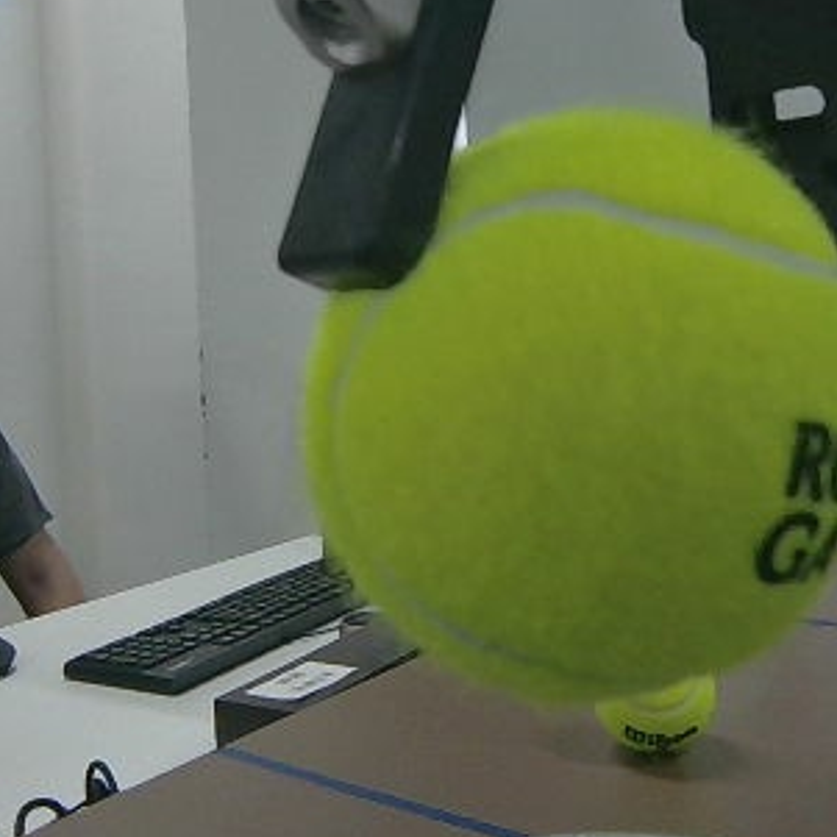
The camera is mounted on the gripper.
<question>For my lab report, what is the width of the felt ball at [590, 437] (inches)?</question>
<answer>Probably around 3 inches.</answer>
